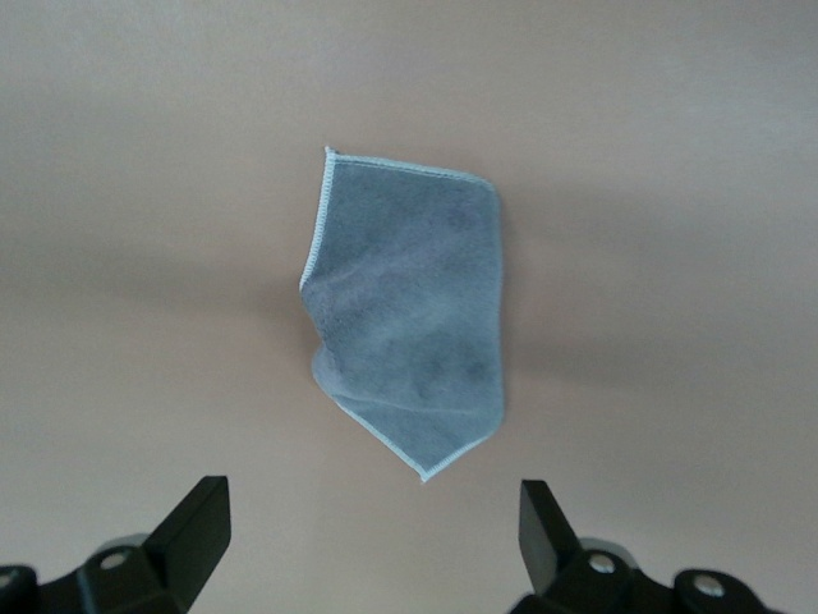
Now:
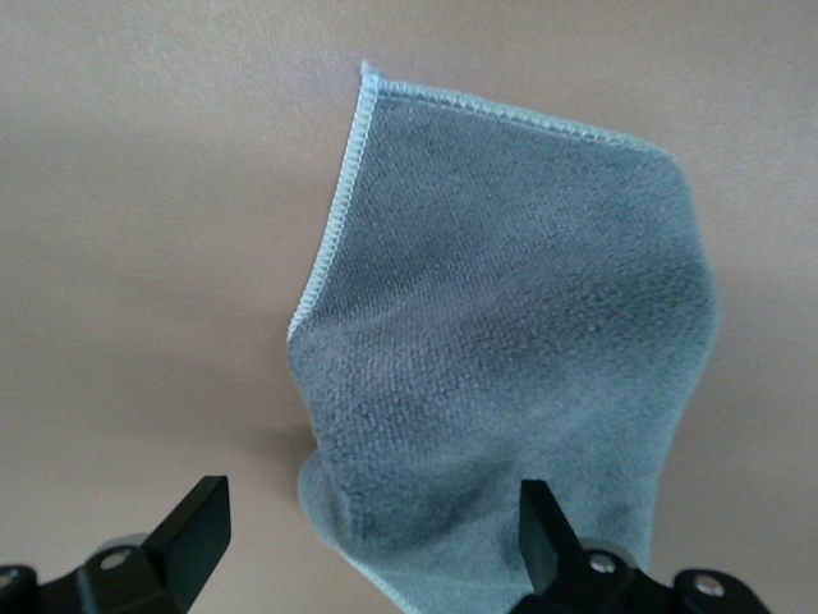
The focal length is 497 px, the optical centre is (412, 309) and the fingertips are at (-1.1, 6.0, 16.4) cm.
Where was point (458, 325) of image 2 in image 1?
[379, 277]
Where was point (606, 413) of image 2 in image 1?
[454, 315]
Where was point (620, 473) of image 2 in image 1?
[472, 346]
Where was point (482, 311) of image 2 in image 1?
[391, 269]
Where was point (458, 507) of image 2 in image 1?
[386, 362]
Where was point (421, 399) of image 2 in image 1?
[361, 311]
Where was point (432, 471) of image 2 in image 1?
[370, 343]
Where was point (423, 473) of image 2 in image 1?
[365, 344]
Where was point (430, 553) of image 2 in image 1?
[375, 385]
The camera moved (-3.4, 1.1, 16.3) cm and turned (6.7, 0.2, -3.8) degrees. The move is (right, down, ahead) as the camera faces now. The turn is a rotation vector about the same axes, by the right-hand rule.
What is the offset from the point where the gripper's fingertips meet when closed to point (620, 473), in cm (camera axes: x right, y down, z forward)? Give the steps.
Match in image 1: (472, 346)
Lens distortion: small
With the camera's turn undone = (472, 346) rotated by (-6.7, -0.2, 3.8) degrees = (467, 409)
Disparity in x = 467 - 620 = -153 px
Pixels from centre = 467 - 412 = 55 px
Depth = (focal length × move right - pixels from centre × move ahead) / disparity = (497 × (-3.4) - 55 × 16.3) / (-153) = (-1689.8 - 896.5) / (-153) = -2586.3 / (-153) = 16.9 cm
Right of the camera ≈ 7.2 cm
Down from the camera ≈ 5.7 cm
From the fingertips = (right, down, depth) - fingertips = (7.2, 5.7, 16.9) - (-1.1, 6.0, 16.4) = (8.3, -0.3, 0.5) cm
Is that point where the fingertips would close? no
